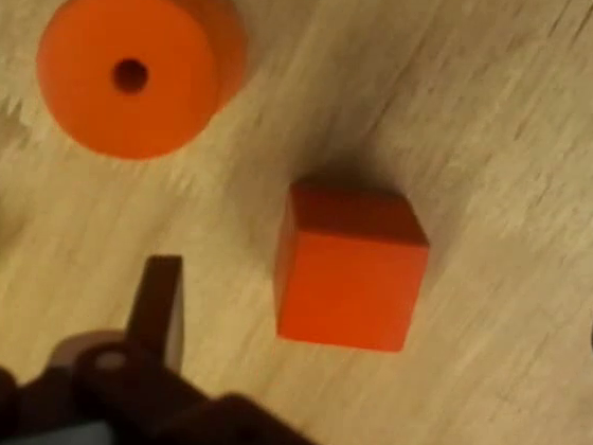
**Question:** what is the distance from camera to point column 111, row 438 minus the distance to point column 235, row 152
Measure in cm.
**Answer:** -9.7

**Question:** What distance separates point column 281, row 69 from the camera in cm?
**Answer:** 19.5

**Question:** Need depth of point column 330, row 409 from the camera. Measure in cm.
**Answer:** 24.4

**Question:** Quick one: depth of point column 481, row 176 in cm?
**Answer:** 21.2

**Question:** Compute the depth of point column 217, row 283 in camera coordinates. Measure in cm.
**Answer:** 22.1

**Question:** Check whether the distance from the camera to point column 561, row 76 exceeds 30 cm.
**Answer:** Nope

